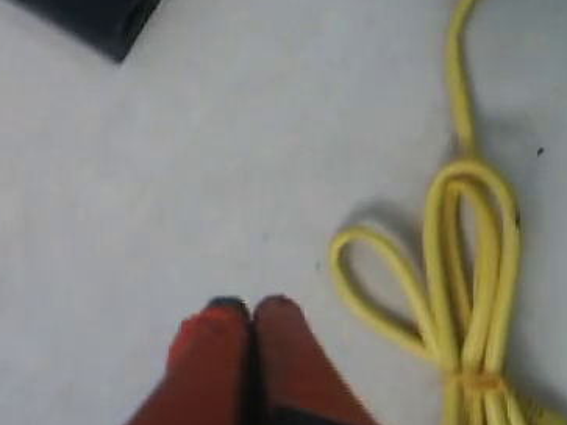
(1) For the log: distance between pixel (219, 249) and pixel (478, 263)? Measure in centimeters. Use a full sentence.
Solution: A string stretched from pixel (219, 249) to pixel (478, 263) would measure 7.8 centimeters.
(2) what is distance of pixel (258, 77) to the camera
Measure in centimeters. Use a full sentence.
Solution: Along the camera's viewing axis, pixel (258, 77) is 24.7 centimeters out.
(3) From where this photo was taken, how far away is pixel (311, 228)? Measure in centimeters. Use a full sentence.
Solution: From where the picture was taken, pixel (311, 228) is about 24.3 centimeters away.
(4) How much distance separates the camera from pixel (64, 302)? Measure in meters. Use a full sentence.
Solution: Measured from the camera, pixel (64, 302) is 0.240 meters away.
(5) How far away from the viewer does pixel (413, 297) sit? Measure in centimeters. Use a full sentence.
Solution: Relative to the camera, pixel (413, 297) sits at a depth of 23.6 centimeters.
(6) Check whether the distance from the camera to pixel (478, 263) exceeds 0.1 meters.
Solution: Yes.
